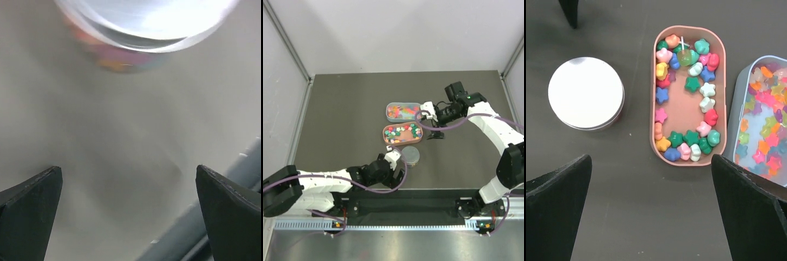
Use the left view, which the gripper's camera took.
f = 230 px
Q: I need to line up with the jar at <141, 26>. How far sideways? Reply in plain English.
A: 0.5 cm to the right, roughly.
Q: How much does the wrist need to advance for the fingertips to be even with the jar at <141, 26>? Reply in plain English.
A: It's 0.9 cm.
